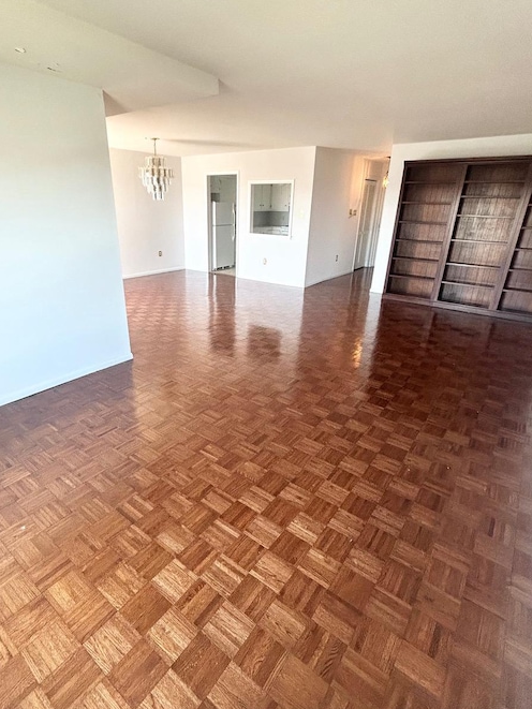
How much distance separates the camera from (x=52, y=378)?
2.93m

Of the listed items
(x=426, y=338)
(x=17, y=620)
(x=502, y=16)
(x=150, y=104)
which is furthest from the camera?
(x=426, y=338)

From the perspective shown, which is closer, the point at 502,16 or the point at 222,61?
the point at 502,16

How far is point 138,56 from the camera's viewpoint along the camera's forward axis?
215 centimetres

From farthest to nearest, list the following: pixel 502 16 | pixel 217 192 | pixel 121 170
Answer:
pixel 217 192 > pixel 121 170 > pixel 502 16

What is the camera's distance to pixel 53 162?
8.28 ft

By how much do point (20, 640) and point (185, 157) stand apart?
7.80 metres

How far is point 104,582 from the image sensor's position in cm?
143

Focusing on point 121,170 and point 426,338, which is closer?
point 426,338

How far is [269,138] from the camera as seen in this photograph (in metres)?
5.25

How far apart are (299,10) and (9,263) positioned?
231cm

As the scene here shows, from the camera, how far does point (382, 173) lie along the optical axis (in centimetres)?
838

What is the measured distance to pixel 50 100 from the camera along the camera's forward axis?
95.1 inches

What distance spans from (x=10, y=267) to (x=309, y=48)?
241 cm

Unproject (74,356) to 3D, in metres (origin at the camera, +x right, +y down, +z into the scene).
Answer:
(-1.68, 0.02, 3.06)

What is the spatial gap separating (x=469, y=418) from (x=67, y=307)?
10.6 feet

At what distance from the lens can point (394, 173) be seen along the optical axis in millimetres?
5810

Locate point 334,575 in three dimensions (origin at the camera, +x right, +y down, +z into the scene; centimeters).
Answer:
(28, 92, 155)

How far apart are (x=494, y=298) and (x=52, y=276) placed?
5649 mm

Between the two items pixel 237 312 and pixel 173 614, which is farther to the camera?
pixel 237 312

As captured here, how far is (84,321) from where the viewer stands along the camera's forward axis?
3.06 metres

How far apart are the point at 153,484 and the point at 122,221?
5883mm

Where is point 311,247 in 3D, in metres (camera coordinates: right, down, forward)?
(0.78, -1.91, 6.60)
